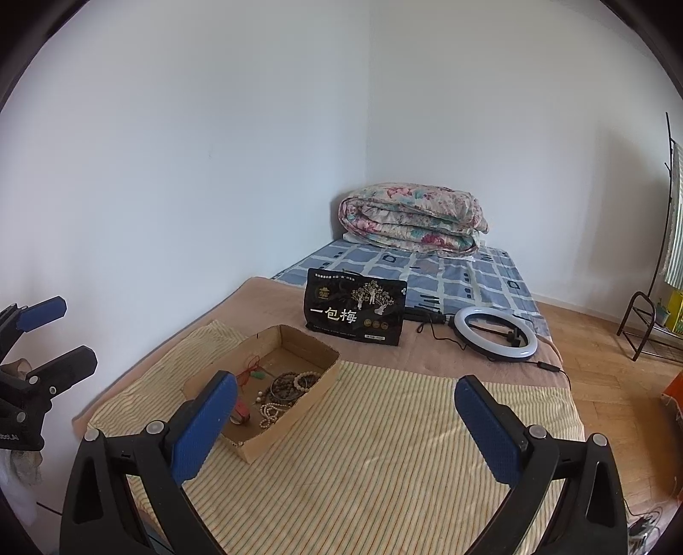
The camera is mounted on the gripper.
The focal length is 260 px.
**Question:** Relative to where the shallow cardboard tray at x=299, y=404 is in the frame, is the black snack bag at x=355, y=312 up or down?
A. down
B. up
**Answer:** B

**Question:** would the black snack bag at x=355, y=312 travel farther from the camera or closer to it on its way to the shallow cardboard tray at x=299, y=404?
A. farther
B. closer
**Answer:** B

**Question:** Would a 400 mm gap between the fingers be too small for the black snack bag at x=355, y=312?
A. Yes
B. No
**Answer:** B

